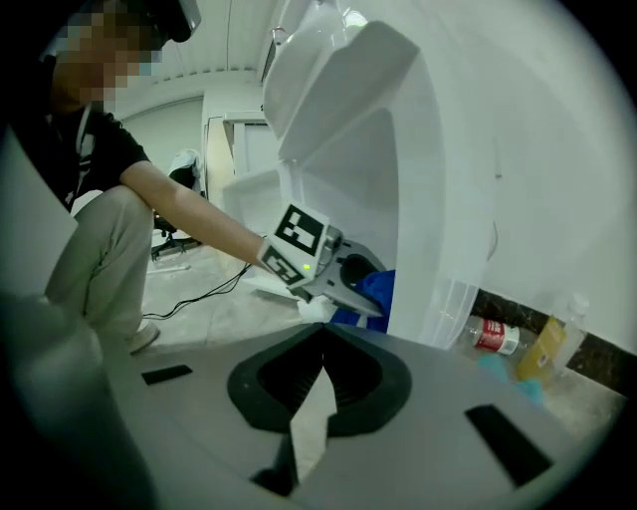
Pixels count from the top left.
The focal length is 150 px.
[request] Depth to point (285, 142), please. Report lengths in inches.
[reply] 8.2
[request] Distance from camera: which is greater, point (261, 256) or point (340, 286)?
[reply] point (340, 286)
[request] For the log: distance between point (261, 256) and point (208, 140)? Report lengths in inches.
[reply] 109.5
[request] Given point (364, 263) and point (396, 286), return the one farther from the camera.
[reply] point (364, 263)
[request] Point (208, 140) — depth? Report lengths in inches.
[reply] 65.4
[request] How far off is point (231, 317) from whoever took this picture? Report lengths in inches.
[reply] 15.7
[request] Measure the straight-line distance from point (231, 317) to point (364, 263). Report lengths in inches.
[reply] 16.5
